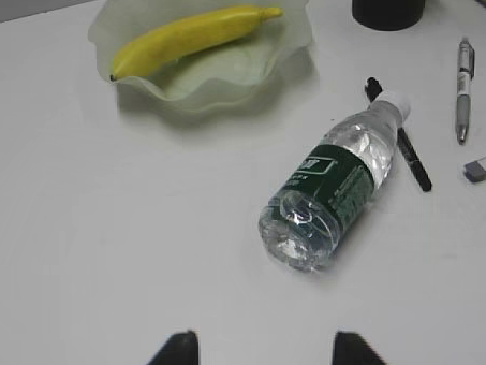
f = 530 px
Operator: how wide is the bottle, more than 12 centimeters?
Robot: No
